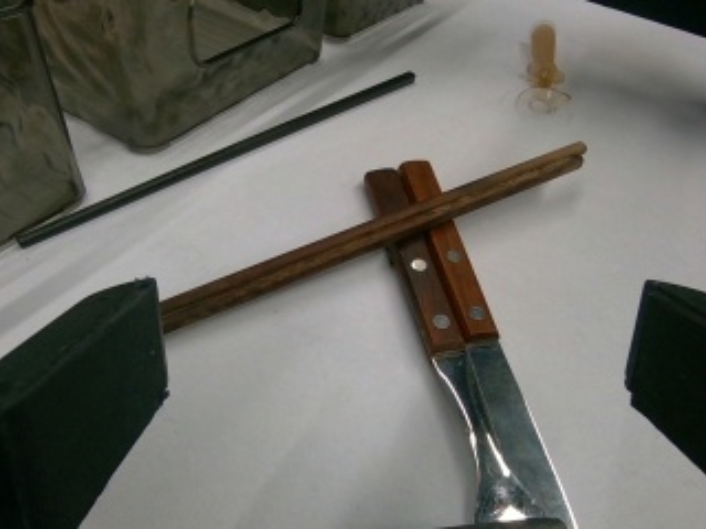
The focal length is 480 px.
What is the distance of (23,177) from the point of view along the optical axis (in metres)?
0.17

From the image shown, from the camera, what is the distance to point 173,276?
0.18 metres

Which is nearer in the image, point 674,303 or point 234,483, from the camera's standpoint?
point 674,303

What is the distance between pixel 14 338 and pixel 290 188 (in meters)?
0.12

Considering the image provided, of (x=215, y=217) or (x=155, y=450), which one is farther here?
(x=215, y=217)

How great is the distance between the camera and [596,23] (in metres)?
0.44

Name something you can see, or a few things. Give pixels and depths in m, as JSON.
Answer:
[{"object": "steel knife", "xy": [501, 435], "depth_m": 0.148}]

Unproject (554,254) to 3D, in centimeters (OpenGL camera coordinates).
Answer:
(9.2, 0.5, -21.8)

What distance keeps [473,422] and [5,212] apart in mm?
174

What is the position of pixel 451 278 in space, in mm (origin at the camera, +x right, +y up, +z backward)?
(37, -5, -182)

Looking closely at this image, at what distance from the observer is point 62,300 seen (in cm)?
16.3

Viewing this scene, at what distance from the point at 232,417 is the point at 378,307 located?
0.218ft

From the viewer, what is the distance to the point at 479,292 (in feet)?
0.59

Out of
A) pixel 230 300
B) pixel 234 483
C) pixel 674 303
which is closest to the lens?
pixel 674 303

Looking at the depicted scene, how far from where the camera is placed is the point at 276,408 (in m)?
0.15

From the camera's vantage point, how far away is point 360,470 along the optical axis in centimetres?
14.1

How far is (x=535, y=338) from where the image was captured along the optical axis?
184mm

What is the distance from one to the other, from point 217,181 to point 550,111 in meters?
0.22
